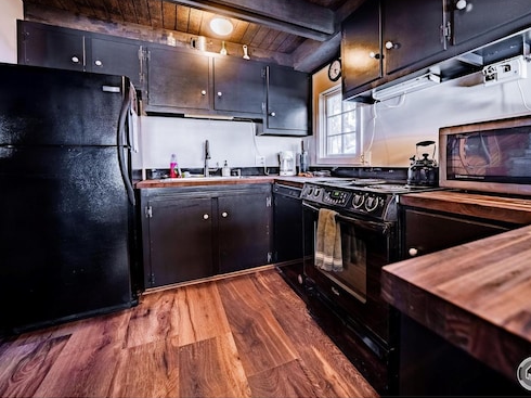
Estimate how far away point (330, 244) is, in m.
1.626
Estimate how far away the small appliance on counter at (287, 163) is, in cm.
324.4
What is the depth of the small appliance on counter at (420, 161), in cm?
165.5
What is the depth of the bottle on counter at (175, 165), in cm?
272.9
